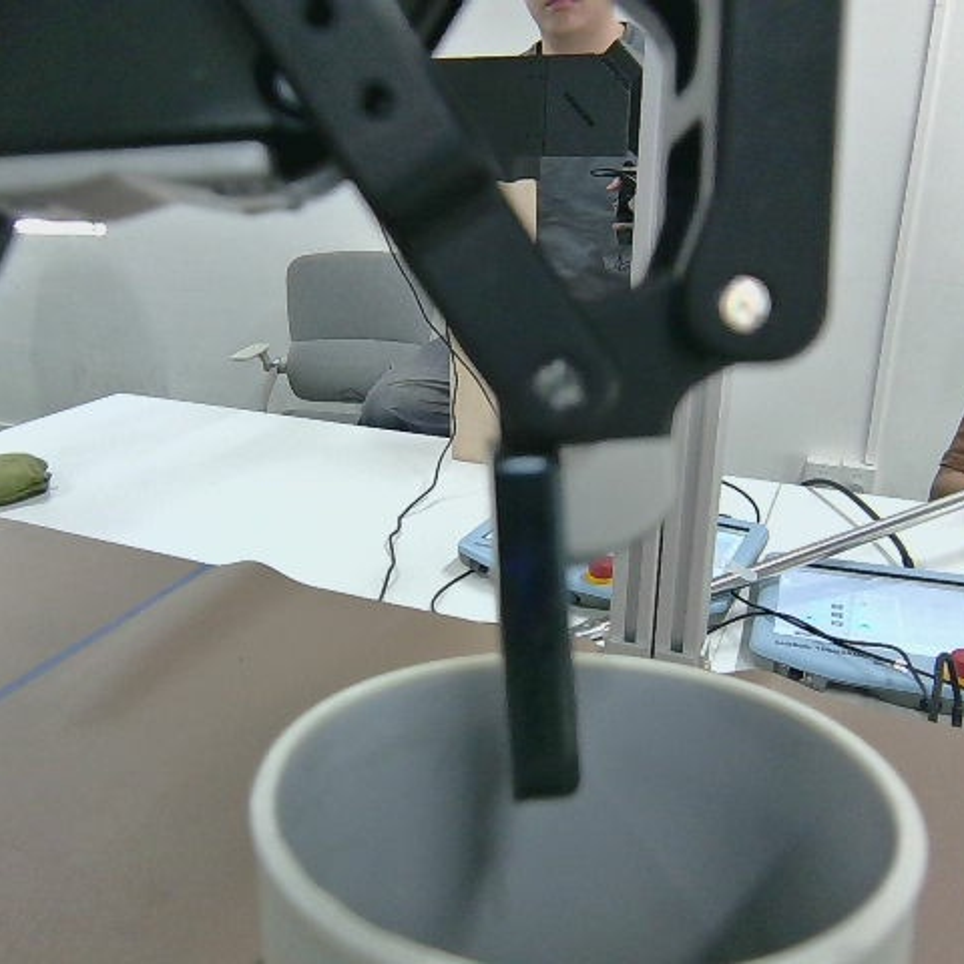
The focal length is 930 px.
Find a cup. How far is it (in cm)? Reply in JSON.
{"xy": [734, 828], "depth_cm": 15.2}
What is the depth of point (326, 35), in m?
0.09
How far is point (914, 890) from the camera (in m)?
0.11
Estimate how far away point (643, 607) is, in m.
0.62
